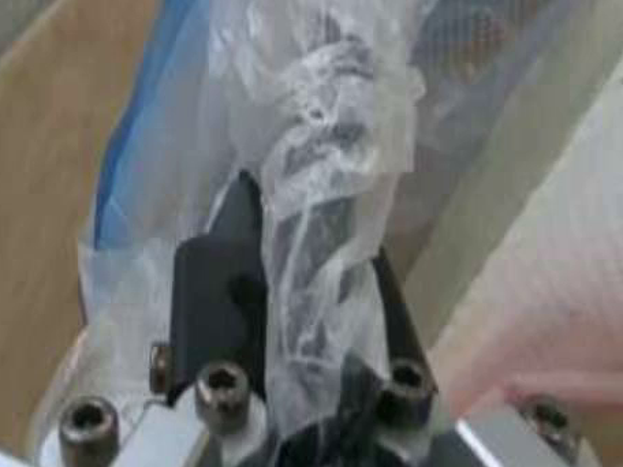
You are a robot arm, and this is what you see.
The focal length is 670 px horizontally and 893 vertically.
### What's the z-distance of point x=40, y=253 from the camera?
0.442 metres

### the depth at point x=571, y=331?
0.161 metres

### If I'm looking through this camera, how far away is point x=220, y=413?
0.095 metres

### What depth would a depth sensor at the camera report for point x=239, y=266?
0.113 metres

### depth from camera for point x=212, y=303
0.111 metres

